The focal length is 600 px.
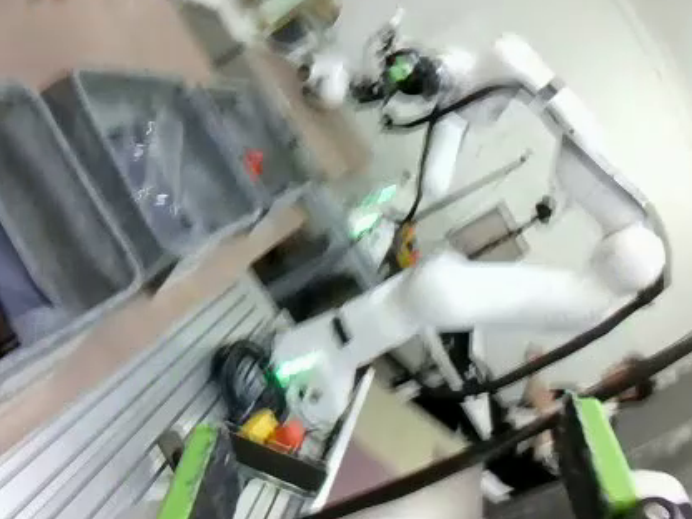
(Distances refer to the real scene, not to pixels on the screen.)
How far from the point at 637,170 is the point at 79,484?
3522mm

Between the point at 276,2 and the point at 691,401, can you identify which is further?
the point at 691,401

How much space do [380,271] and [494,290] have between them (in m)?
1.215

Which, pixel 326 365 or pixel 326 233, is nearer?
pixel 326 365

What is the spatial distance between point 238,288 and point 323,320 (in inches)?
7.16

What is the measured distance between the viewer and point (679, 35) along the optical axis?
2975 millimetres

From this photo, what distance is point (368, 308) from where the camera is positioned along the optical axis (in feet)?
3.438

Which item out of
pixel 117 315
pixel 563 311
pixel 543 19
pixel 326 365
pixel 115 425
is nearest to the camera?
pixel 117 315

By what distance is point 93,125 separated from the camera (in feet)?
1.703

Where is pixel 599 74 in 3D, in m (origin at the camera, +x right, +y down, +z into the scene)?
(1.525, -1.093, 3.275)

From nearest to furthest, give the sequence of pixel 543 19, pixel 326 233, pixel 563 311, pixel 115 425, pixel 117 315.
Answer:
pixel 117 315, pixel 115 425, pixel 563 311, pixel 326 233, pixel 543 19

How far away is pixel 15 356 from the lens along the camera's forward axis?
329 millimetres

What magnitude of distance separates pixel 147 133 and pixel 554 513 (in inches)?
133.88

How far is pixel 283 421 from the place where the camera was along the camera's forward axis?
0.990 meters

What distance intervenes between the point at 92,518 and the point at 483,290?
2.243 feet

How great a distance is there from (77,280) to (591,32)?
3.503 meters

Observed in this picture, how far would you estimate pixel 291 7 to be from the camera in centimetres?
220.6

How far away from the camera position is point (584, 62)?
328.2 centimetres

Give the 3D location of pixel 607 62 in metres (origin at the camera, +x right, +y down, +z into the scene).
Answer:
(1.579, -1.164, 3.251)

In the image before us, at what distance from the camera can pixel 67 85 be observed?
0.519 metres

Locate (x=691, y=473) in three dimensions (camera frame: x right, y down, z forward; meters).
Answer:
(1.980, 1.189, 2.893)

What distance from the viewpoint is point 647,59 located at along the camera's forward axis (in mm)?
3191
